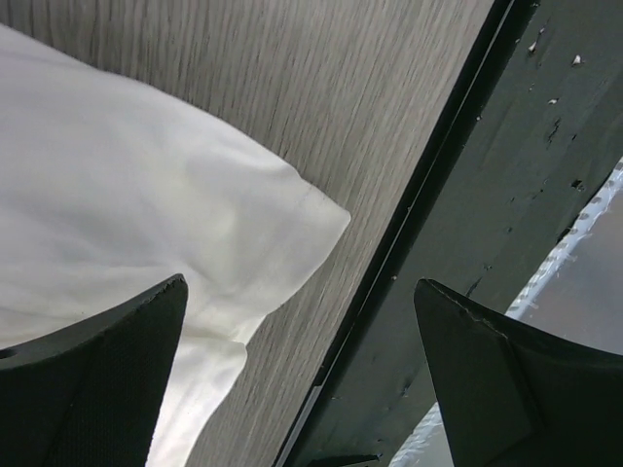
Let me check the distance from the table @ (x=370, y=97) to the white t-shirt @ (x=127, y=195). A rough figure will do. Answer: Roughly 96 mm.
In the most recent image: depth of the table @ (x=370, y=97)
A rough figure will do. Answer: Roughly 144 mm.
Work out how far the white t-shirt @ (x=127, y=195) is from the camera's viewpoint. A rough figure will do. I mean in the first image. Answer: Roughly 134 mm.
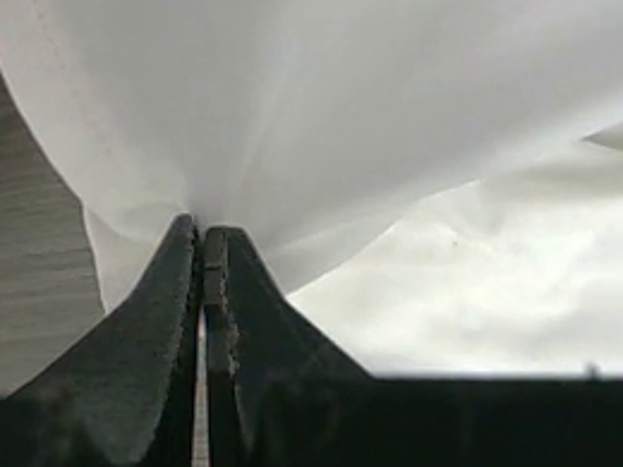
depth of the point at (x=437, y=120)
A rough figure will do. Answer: Roughly 214 mm.
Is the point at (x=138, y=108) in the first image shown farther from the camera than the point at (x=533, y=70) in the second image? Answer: No.
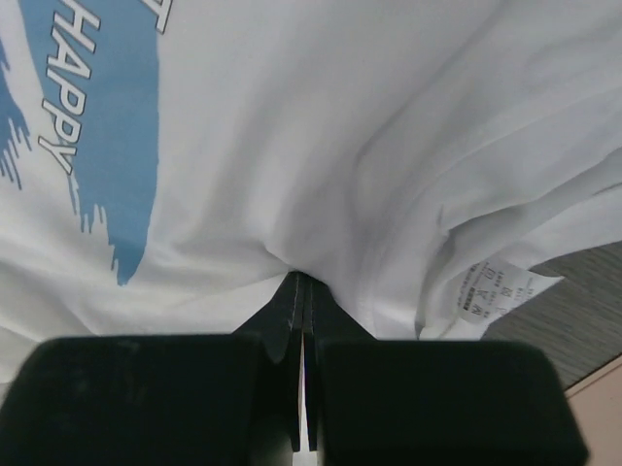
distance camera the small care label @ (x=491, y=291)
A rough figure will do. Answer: Roughly 137 mm.
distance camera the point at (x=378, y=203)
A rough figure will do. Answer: Roughly 134 mm.
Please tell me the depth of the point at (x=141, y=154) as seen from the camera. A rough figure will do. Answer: Roughly 129 mm.
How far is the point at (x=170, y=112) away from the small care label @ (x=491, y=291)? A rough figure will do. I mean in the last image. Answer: Roughly 126 mm.
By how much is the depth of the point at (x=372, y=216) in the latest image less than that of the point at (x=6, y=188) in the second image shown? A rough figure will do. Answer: 127 mm.
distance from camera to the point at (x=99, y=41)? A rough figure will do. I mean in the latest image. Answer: Roughly 109 mm.
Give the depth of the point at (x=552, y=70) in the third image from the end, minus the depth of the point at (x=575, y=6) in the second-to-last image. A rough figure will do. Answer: -40 mm.
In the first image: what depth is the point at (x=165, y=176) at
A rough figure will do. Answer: Roughly 135 mm.
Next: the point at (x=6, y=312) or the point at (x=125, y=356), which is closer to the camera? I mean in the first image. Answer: The point at (x=125, y=356).
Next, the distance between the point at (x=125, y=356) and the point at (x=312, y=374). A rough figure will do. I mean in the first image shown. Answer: Roughly 160 mm.
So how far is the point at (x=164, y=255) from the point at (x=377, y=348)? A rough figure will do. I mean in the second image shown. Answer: Roughly 144 mm.
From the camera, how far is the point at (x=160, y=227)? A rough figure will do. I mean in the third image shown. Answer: Roughly 143 mm.
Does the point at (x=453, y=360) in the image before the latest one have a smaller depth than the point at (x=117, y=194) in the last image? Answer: No.
